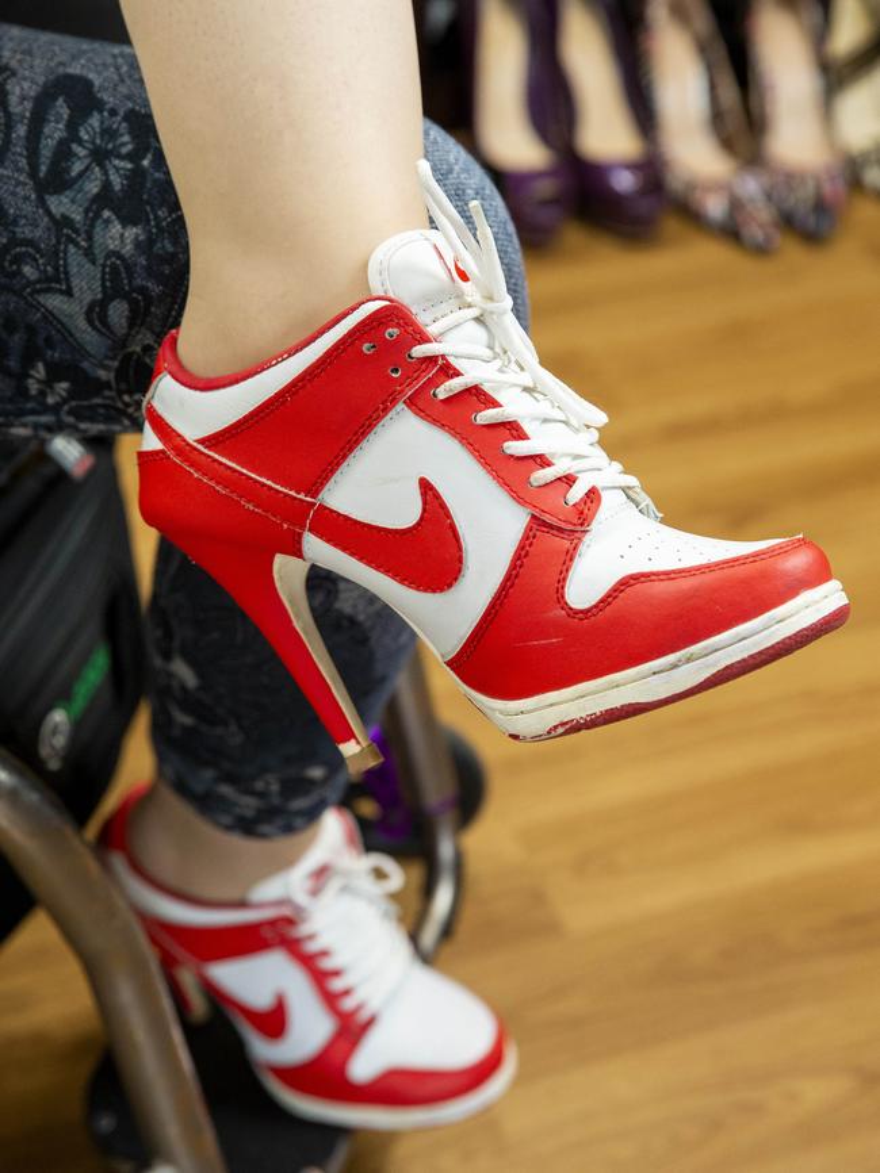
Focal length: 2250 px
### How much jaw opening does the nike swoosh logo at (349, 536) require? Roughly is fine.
4 centimeters wide.

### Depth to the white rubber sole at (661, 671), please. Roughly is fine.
Looks like 68 centimeters.

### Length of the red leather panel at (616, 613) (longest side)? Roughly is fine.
Somewhere around 12 centimeters.

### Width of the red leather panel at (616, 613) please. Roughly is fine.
It's about 4 centimeters across.

